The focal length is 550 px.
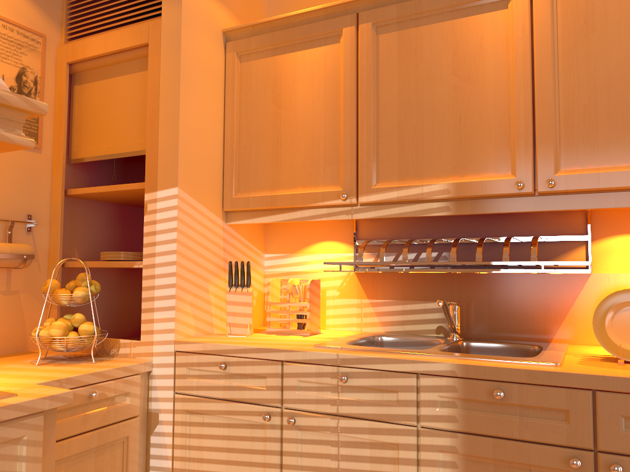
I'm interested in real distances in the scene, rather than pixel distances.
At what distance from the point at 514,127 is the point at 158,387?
5.01 ft

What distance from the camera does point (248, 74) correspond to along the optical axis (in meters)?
2.24

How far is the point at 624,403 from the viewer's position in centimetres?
132

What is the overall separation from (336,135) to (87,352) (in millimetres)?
1299

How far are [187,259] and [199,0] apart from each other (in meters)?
1.02

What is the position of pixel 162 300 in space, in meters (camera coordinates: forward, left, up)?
(2.01, 0.56, -0.24)

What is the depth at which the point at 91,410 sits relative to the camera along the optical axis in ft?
5.83

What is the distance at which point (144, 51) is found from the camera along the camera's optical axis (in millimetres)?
2187

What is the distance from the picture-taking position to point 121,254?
221cm

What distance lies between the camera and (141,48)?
2.18 m

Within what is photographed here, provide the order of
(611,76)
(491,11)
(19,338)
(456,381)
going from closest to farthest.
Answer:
(456,381)
(611,76)
(491,11)
(19,338)

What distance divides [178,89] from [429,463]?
1535 mm

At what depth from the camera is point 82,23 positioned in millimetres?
2348

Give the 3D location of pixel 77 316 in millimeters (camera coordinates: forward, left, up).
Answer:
(1950, 850, -287)

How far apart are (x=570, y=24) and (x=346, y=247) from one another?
3.81 ft

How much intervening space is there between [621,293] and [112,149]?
1.93 metres

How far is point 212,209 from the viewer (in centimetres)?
219

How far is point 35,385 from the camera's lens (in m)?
1.56

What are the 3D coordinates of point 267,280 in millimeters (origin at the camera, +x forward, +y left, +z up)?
(2507, 219, -205)

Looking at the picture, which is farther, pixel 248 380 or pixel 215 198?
pixel 215 198

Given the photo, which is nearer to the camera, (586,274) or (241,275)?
(586,274)

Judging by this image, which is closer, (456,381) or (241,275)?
(456,381)

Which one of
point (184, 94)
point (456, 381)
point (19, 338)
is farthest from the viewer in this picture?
point (19, 338)
